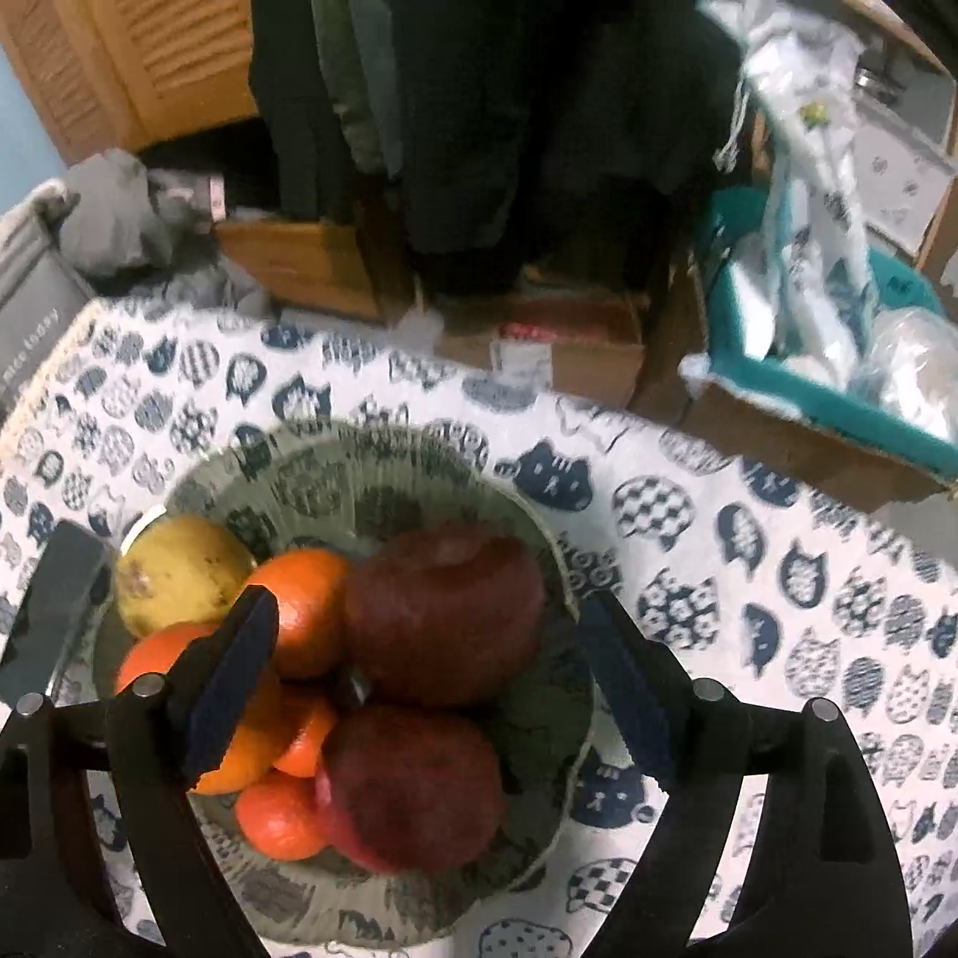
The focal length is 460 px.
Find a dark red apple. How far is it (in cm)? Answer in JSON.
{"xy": [443, 613], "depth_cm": 13.7}
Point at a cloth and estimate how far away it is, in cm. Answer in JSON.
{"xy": [779, 593], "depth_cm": 17.2}
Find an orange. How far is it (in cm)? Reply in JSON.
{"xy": [308, 580], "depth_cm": 17.3}
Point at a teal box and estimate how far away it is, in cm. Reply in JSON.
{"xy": [734, 211], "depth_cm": 32.5}
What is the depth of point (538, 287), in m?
0.642
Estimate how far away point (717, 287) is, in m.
0.307
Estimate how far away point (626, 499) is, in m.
0.204
